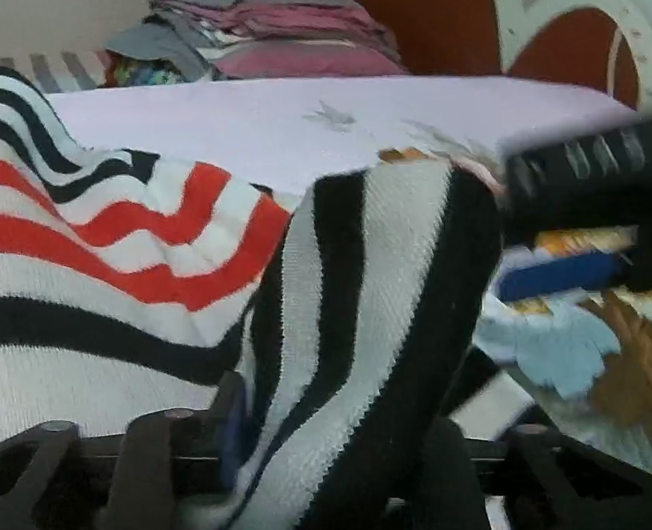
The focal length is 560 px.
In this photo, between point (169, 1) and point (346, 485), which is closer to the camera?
point (346, 485)

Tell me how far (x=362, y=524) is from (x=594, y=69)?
1.133 meters

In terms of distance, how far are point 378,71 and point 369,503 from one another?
1.098m

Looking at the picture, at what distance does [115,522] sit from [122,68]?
54.41 inches

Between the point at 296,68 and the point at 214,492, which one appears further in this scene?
the point at 296,68

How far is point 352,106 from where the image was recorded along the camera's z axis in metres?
0.556

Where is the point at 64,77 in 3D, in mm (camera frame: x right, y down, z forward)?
(-696, -501, 1315)

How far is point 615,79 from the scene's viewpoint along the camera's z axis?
0.950 m

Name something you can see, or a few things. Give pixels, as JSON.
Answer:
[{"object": "striped sweater", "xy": [119, 279]}]

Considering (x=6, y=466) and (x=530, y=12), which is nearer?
(x=6, y=466)

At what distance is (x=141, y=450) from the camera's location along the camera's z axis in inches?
3.32

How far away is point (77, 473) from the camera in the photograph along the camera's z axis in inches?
3.20

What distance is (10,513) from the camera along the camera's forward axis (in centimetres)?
6.2

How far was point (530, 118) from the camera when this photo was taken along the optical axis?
0.636m

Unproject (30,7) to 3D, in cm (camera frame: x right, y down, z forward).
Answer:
(-89.9, -79.4, 140.5)

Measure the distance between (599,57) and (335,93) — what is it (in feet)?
2.306

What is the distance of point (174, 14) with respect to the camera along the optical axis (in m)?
1.139

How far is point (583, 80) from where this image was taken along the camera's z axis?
100.6 centimetres
